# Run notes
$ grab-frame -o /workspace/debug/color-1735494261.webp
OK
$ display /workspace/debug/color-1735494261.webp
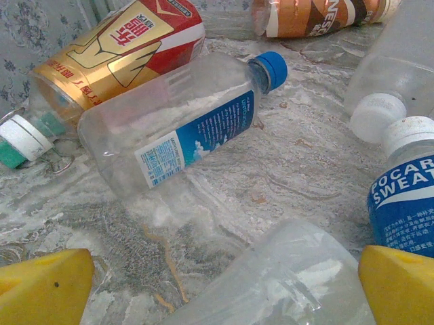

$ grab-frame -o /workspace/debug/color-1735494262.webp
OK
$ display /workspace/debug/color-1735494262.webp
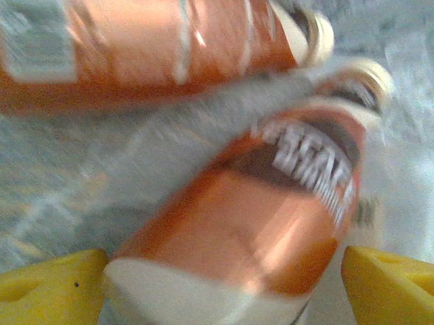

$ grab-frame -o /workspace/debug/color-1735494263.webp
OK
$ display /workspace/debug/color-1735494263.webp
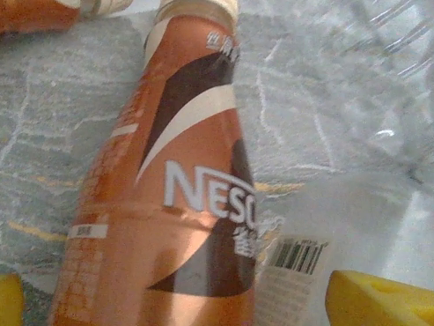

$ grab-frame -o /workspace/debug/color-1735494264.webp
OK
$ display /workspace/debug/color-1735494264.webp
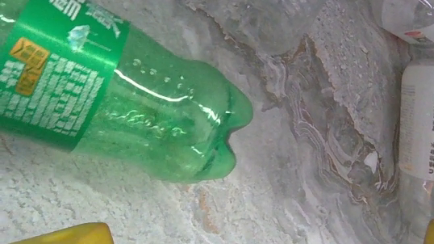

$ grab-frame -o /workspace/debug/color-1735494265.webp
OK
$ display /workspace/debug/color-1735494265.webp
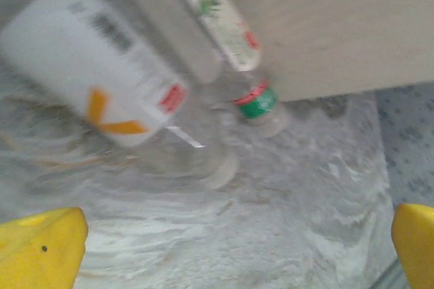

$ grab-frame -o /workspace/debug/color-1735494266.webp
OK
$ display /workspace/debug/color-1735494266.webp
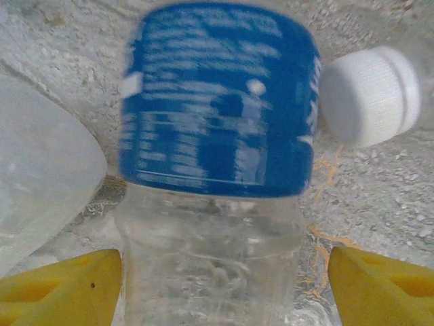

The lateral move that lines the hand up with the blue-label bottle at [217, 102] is 0.2 centimetres to the left.
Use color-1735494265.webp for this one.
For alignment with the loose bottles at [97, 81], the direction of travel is left.
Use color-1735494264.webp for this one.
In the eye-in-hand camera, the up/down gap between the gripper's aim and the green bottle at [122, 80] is 3.5 centimetres up.
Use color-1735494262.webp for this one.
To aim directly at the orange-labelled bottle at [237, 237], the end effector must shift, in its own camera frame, up.
